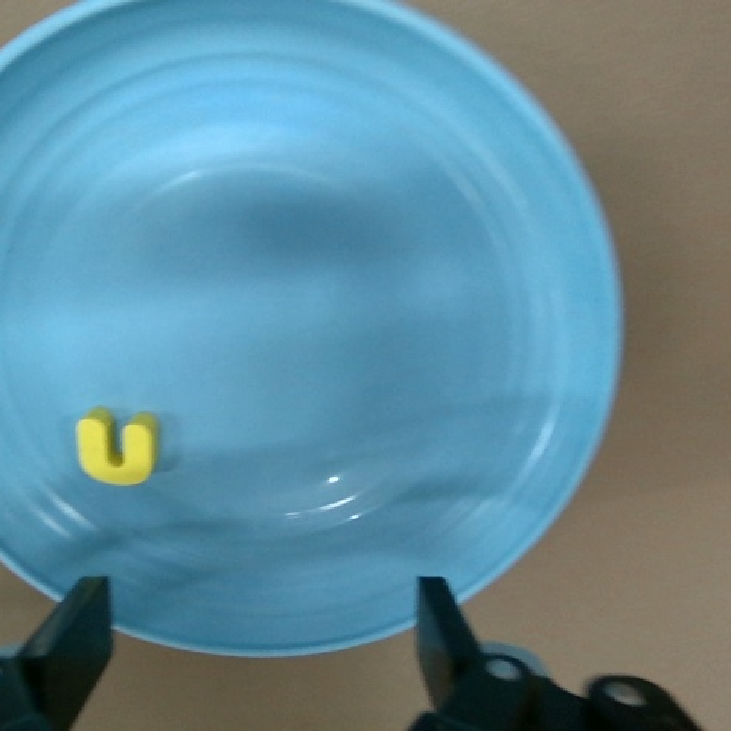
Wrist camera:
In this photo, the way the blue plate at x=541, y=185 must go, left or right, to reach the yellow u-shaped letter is left.
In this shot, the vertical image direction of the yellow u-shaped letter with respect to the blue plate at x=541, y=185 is down.
